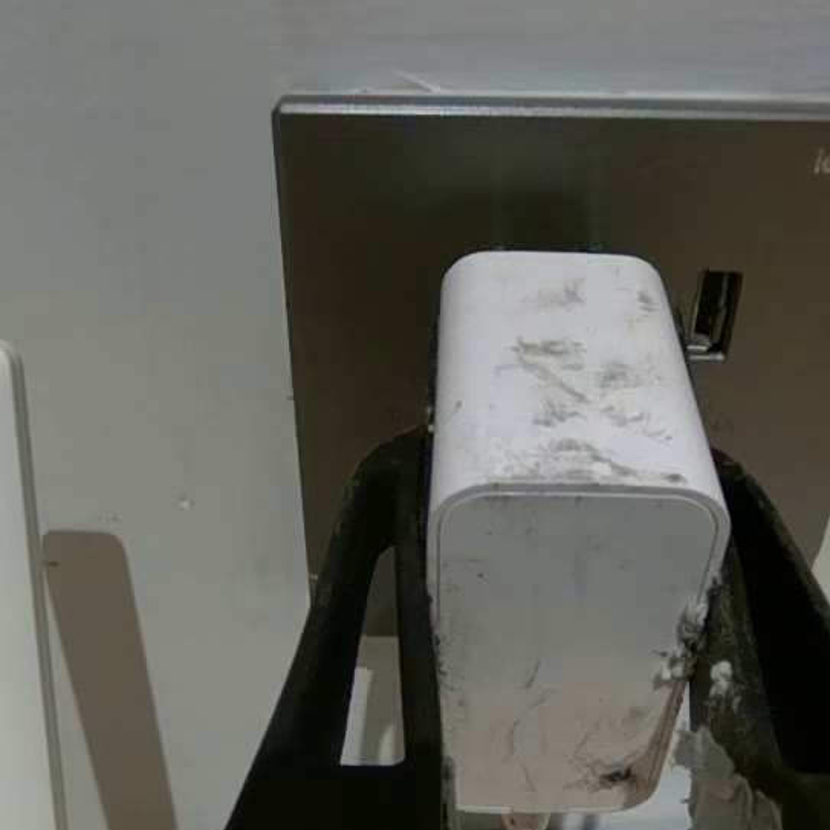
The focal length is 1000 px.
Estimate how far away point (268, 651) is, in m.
0.180
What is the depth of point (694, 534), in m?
0.098
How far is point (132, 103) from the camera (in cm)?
12.5
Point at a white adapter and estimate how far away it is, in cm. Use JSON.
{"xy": [577, 496], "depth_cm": 9.5}
